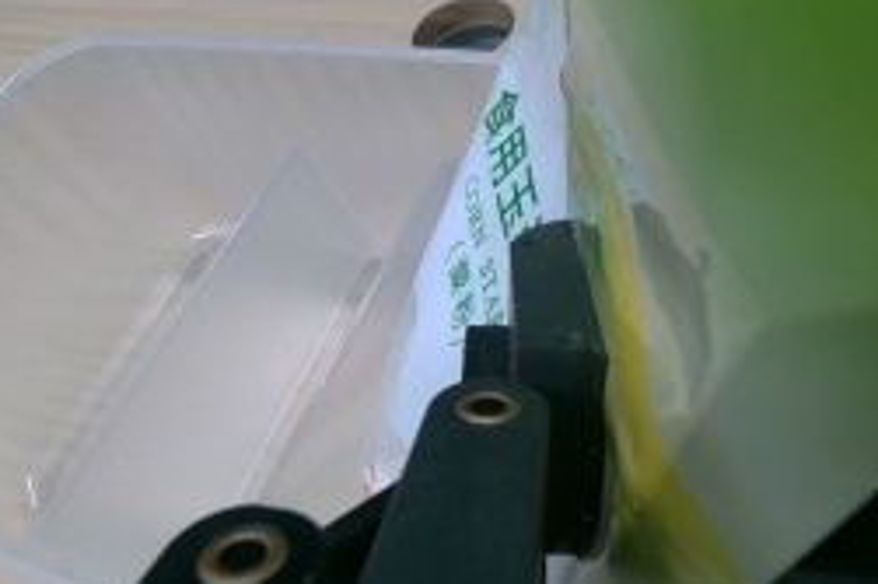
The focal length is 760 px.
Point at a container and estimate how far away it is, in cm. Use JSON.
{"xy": [113, 302], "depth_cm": 28.6}
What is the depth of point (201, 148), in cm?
27.1
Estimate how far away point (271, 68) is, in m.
0.224
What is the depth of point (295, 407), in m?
0.249
